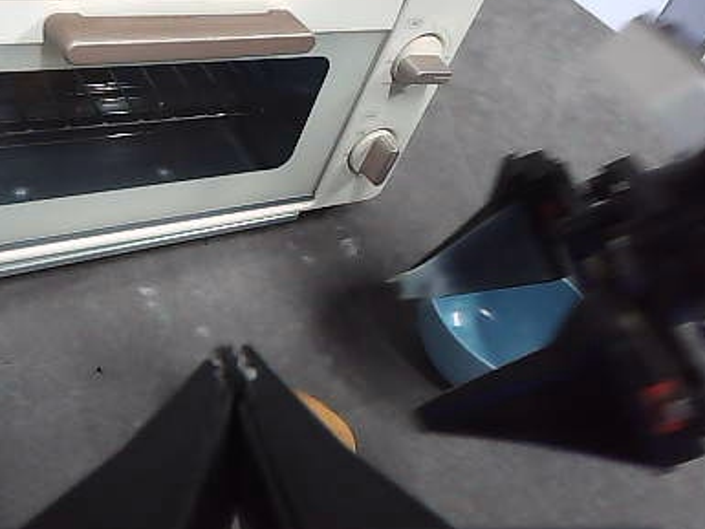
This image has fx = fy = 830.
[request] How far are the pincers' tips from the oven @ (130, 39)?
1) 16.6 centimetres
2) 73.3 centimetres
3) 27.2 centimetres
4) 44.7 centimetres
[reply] 3
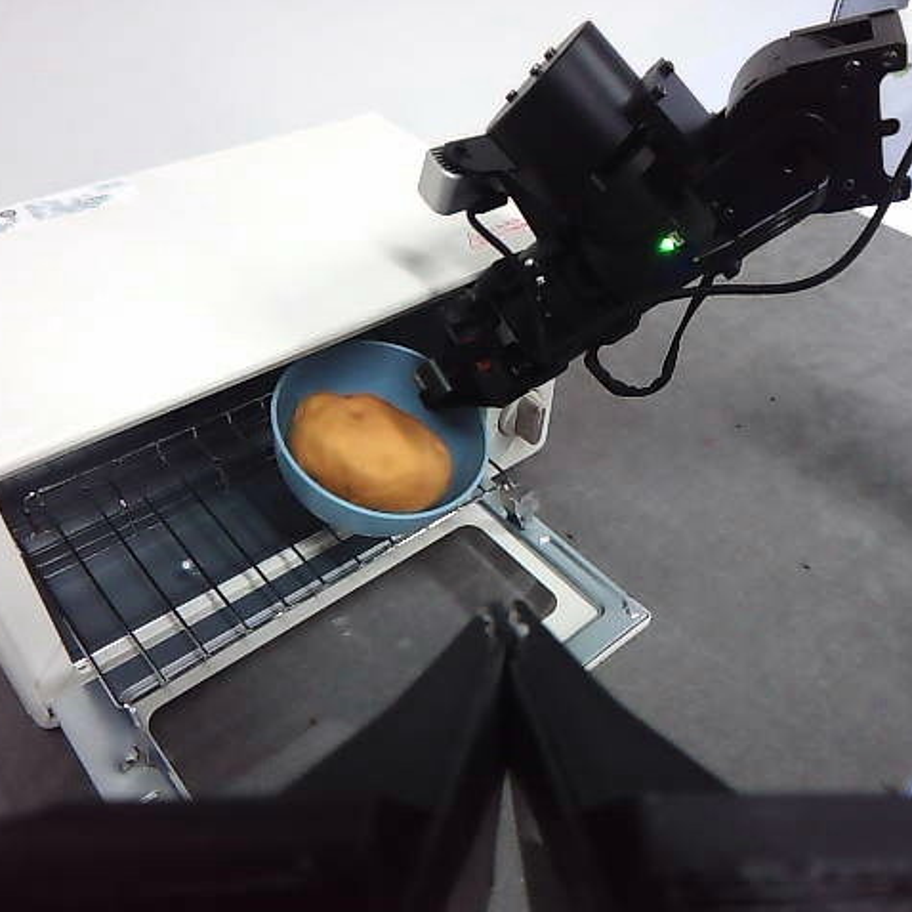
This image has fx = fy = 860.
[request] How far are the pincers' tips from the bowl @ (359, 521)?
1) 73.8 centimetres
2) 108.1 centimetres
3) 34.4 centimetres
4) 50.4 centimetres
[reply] 3
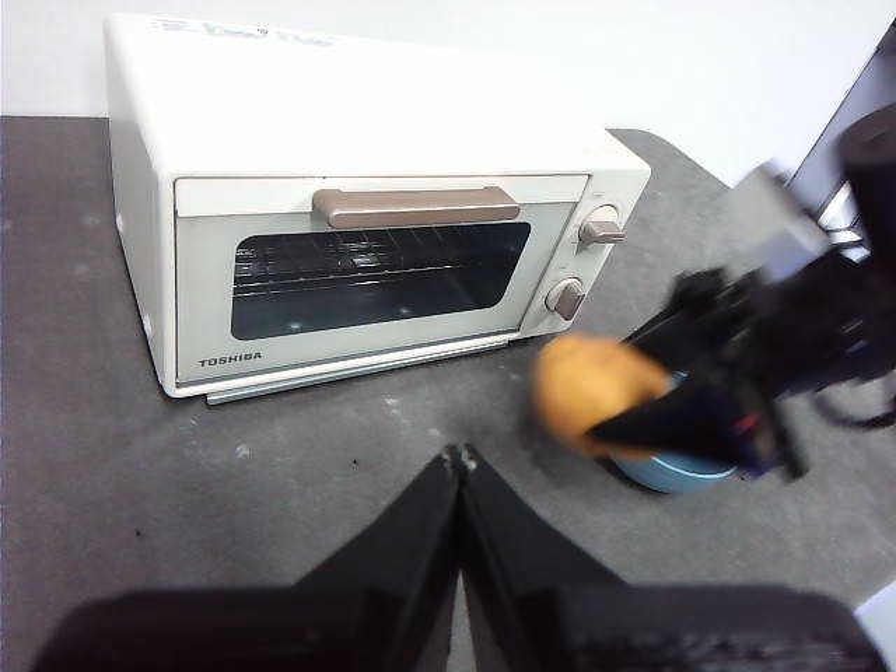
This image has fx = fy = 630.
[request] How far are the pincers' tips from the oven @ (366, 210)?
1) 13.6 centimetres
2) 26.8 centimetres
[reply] 2
